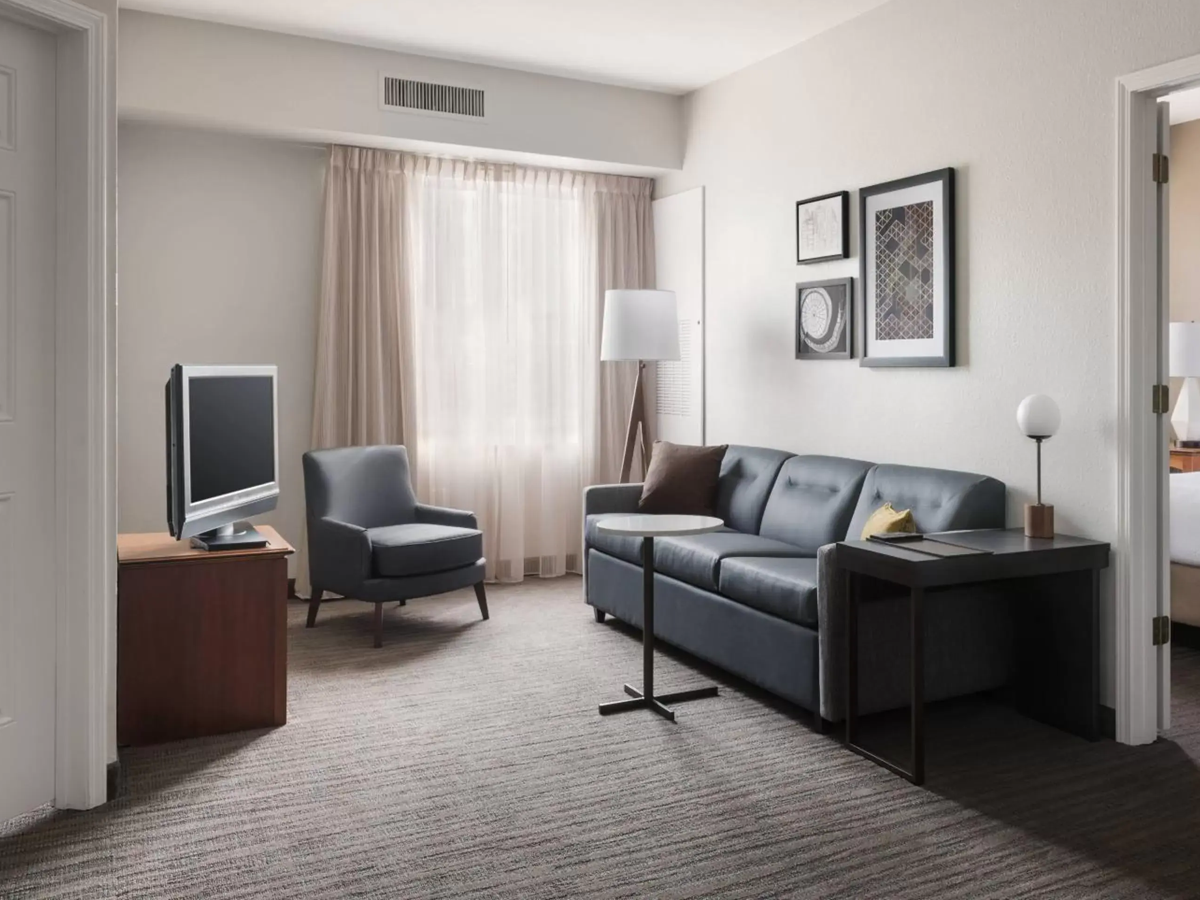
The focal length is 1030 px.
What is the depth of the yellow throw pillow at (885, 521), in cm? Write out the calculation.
Edges: (860, 533), (916, 526)
True span ~ 20.2 cm
Span in pixels = sqrt((916 - 860)**2 + (533 - 526)**2) = 56 px
Distance = focal length * true span / span in pixels = 1030 * 20.2 / 56 = 371.5 cm
